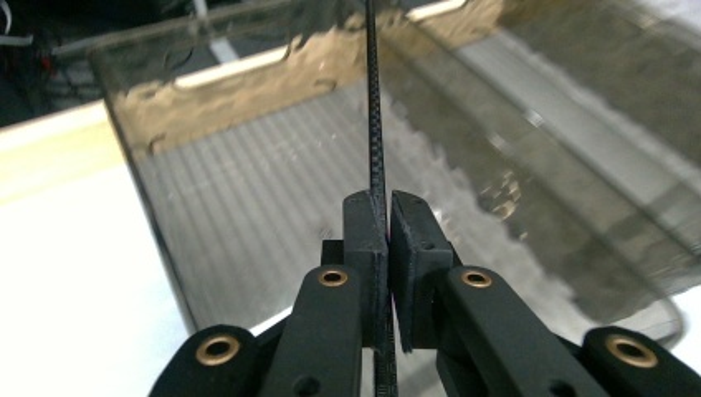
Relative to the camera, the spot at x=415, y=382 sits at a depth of 182 millimetres.
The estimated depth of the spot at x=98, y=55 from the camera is 211 millimetres.
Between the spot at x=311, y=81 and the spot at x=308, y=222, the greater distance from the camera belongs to the spot at x=311, y=81.
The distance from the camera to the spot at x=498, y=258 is 223 millimetres.
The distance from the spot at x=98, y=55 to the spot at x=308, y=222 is 160 millimetres.
